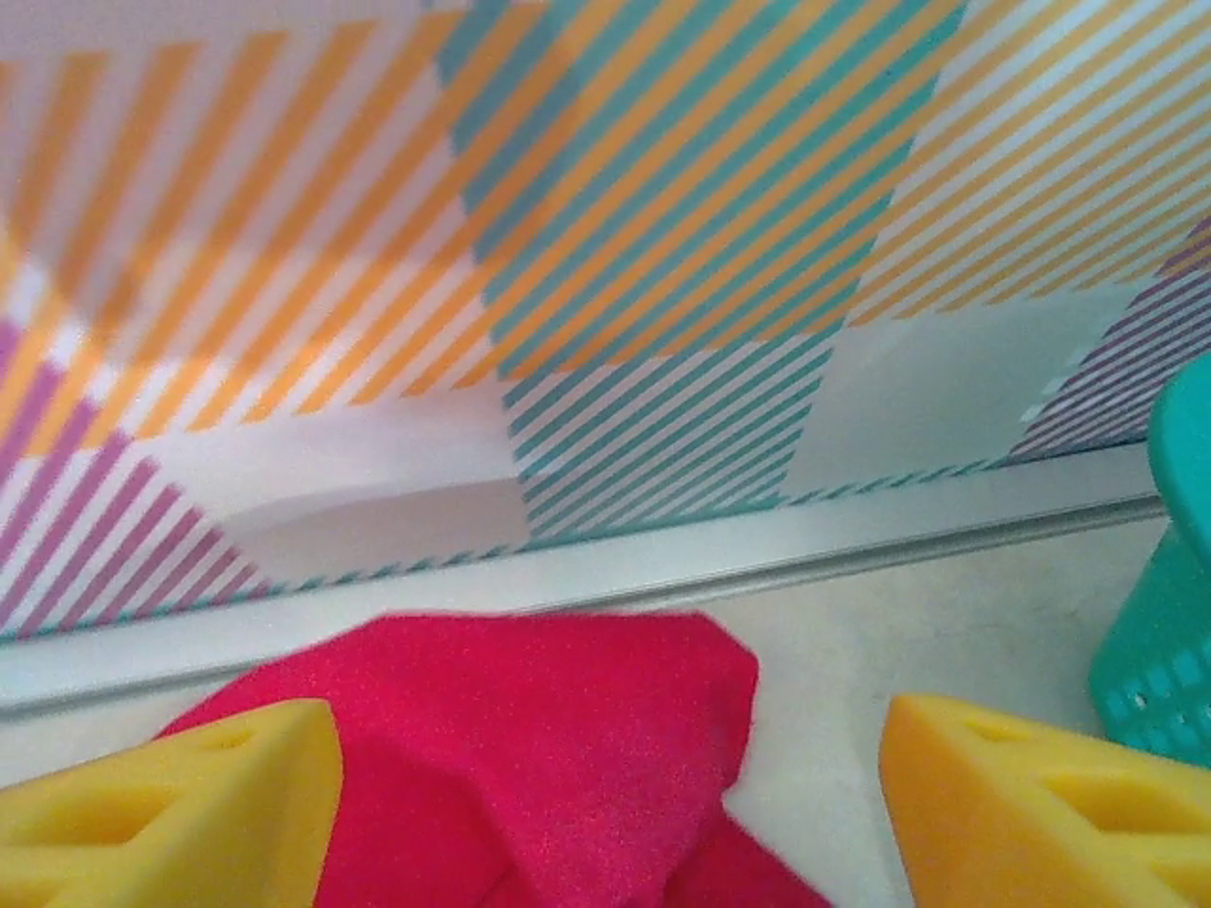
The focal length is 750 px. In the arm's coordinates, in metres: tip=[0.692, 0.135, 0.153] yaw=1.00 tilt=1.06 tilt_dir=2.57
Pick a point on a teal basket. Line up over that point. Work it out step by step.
Teal basket: at (1149, 672)
Going straight down, the gripper lands at: (604, 848)
Offset right in the image: about 0.131 m
Offset up in the image: about 0.033 m
Image right, in the arm's axes = (cos(yaw), sin(yaw)) = (cos(1.00), sin(1.00)) = (0.540, 0.841)
Image up, in the arm's axes = (-sin(yaw), cos(yaw)) = (-0.841, 0.540)
Move = offset right * image right + offset up * image up = 0.131 * (0.540, 0.841) + 0.033 * (-0.841, 0.540) = (0.043, 0.128) m
Target = tip + move = (0.692, 0.135) + (0.043, 0.128) = (0.735, 0.263) m
Length of the move = sqrt(0.043^2 + 0.128^2) = 0.135 m
Already lined up (within 0.02 m)? 0.135 >= 0.02, so no
